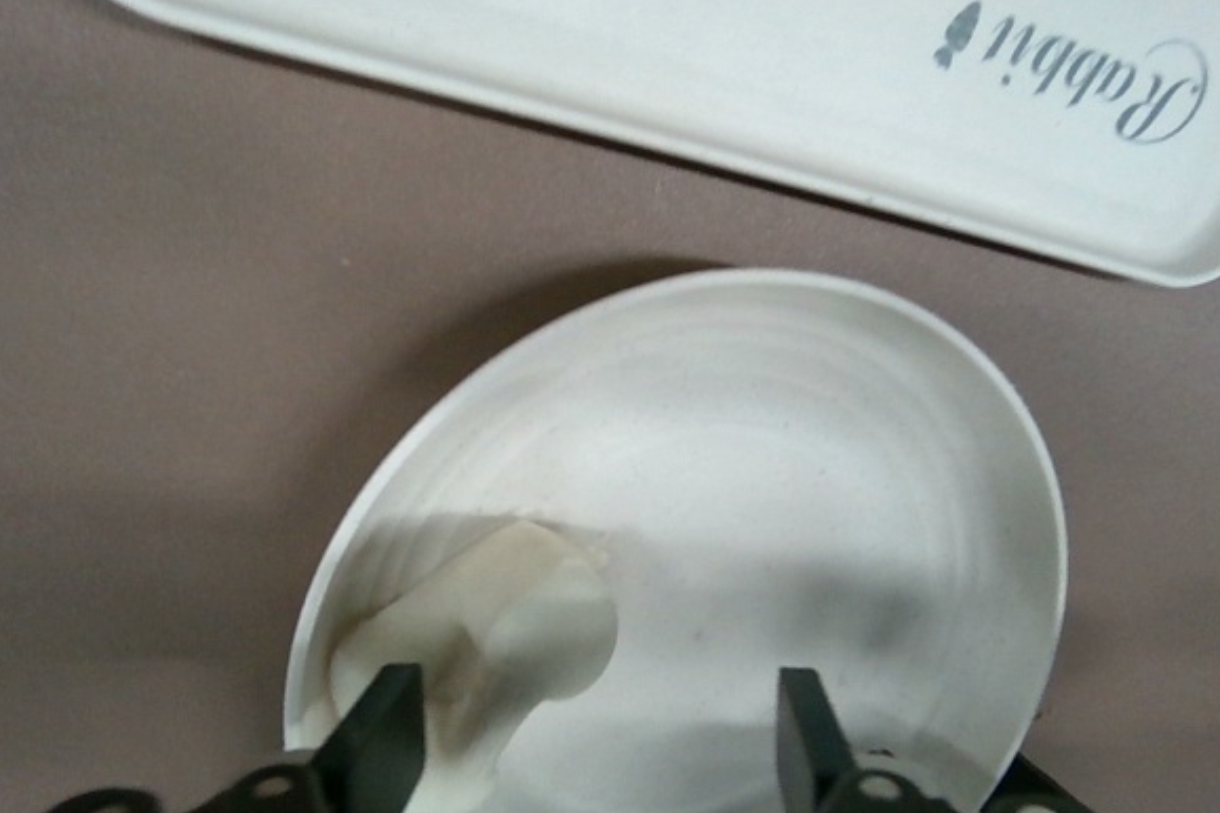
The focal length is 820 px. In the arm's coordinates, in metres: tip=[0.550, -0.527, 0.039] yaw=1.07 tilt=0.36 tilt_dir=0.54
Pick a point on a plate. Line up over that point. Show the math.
Plate: at (803, 477)
Where the gripper would land: (579, 690)
Error right in the image ≈ 0.064 m
Error up in the image ≈ 0.035 m
Image right, in the arm's axes = (cos(yaw), sin(yaw)) = (cos(1.07), sin(1.07)) = (0.480, 0.877)
Image up, in the arm's axes = (-sin(yaw), cos(yaw)) = (-0.877, 0.480)
Move = error right · image right + error up · image up = 0.064 · (0.480, 0.877) + 0.035 · (-0.877, 0.480) = (0.000, 0.073) m
Target = tip + move = (0.550, -0.527) + (0.000, 0.073) = (0.550, -0.454) m
Length of the move = √(0.000² + 0.073²) = 0.073 m
Already lined up (within 0.02 m)? 0.073 ≥ 0.02, so no
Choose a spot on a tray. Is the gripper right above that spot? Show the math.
Tray: at (1071, 87)
Where the gripper would land: (579, 690)
Error right in the image ≈ 0.132 m
Error up in the image ≈ 0.128 m
Image right, in the arm's axes = (cos(yaw), sin(yaw)) = (cos(1.07), sin(1.07)) = (0.480, 0.877)
Image up, in the arm's axes = (-sin(yaw), cos(yaw)) = (-0.877, 0.480)
Move = error right · image right + error up · image up = 0.132 · (0.480, 0.877) + 0.128 · (-0.877, 0.480) = (-0.049, 0.177) m
Target = tip + move = (0.550, -0.527) + (-0.049, 0.177) = (0.501, -0.350) m
Length of the move = √((-0.049)² + 0.177²) = 0.184 m
Lined up (within 0.02 m)? 0.184 ≥ 0.02, so no
